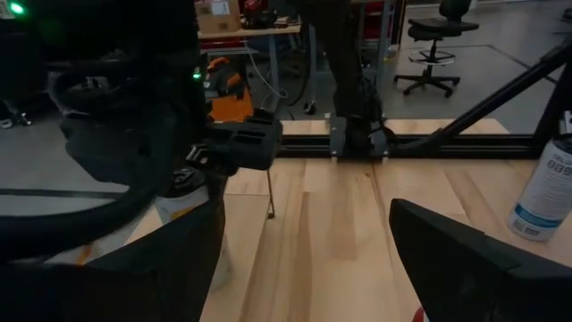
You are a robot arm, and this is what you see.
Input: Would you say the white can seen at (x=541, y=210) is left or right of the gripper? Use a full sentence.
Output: The lateral correction needed for the white can seen at (x=541, y=210) is to the right.
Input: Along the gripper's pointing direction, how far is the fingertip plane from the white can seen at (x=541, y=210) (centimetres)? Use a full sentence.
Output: The fingertips would draw level with the white can seen at (x=541, y=210) after a forward move of 25.2 centimeters.
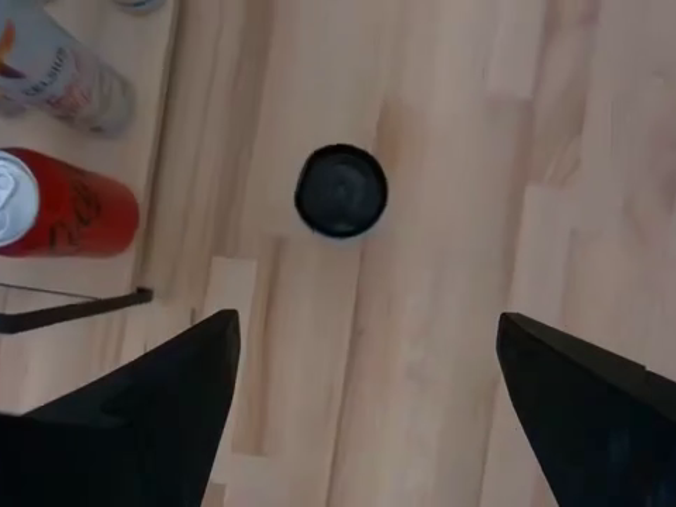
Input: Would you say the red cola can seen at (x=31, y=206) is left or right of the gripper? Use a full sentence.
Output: The lateral correction needed for the red cola can seen at (x=31, y=206) is to the left.
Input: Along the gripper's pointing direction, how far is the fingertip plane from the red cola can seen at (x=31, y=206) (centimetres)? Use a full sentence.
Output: The fingertips would draw level with the red cola can seen at (x=31, y=206) after a forward move of 14.5 centimeters.
